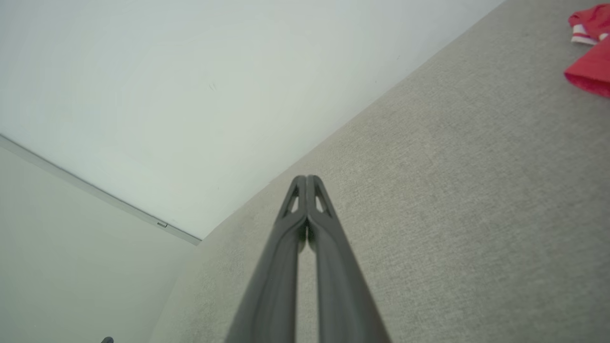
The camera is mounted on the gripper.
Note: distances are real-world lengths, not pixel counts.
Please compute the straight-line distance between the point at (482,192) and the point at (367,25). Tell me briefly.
Somewhere around 0.470m.
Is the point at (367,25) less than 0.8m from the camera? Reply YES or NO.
YES
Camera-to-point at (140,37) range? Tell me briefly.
The depth is 0.565m.
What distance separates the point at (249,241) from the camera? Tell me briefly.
Looks like 0.441m.
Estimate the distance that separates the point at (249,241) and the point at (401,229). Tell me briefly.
roughly 0.306m
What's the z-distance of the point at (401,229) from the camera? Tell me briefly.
Estimated at 0.218m.
